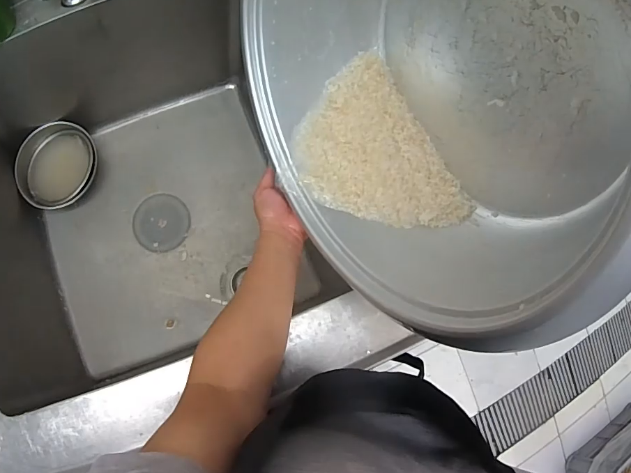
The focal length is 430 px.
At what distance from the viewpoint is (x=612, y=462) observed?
109.0 centimetres

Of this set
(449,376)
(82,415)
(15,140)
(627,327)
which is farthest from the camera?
(627,327)

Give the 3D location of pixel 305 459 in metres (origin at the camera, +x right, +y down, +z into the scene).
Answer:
(-0.006, 0.126, 0.219)

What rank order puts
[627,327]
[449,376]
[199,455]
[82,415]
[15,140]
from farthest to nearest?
[627,327] > [449,376] > [15,140] > [82,415] > [199,455]

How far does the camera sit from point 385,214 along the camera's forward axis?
476mm

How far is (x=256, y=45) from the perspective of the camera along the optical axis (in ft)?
1.48

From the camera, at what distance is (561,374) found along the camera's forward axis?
142.8 centimetres

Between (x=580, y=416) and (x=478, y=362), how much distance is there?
1.922 ft

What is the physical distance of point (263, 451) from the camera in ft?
0.75

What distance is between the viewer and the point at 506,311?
0.28 m

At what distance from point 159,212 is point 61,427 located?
50.4 centimetres

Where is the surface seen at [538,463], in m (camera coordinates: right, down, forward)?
(0.860, 0.885, 1.330)

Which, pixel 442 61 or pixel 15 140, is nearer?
pixel 442 61

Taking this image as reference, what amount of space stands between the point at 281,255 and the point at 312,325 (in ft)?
0.29

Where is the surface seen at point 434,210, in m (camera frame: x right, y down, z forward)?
(0.135, -0.029, 0.472)

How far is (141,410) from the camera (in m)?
0.42

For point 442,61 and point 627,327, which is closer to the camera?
point 442,61

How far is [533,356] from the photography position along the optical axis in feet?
4.67

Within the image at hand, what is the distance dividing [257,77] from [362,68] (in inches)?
5.30

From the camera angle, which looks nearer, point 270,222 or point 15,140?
point 270,222

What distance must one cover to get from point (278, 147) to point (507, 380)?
1327mm

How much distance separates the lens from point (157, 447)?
242 mm

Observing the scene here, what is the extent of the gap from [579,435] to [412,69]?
65.48 inches
